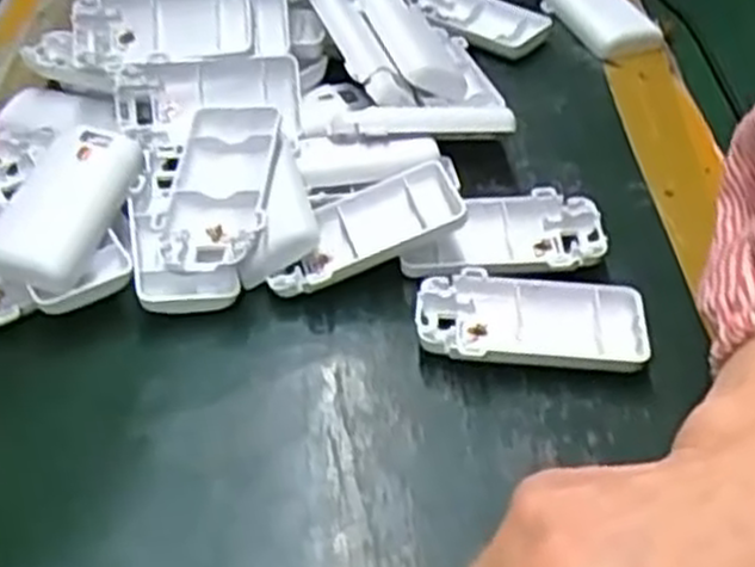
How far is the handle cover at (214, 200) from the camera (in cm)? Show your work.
Endpoints: (235, 107), (201, 272)
True span ≈ 7.7 cm
Span in pixels = sqrt((235 - 201)^2 + (272 - 107)^2) = 168 px
Focal length ≈ 930 px
Distance = focal length * true span / span in pixels = 930 * 7.7 / 168 = 42.6 cm
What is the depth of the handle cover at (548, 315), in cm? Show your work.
Endpoints: (414, 317), (648, 333)
True span ≈ 9.9 cm
Span in pixels = sqrt((648 - 414)^2 + (333 - 317)^2) = 235 px
Distance = focal length * true span / span in pixels = 930 * 9.9 / 235 = 39.2 cm
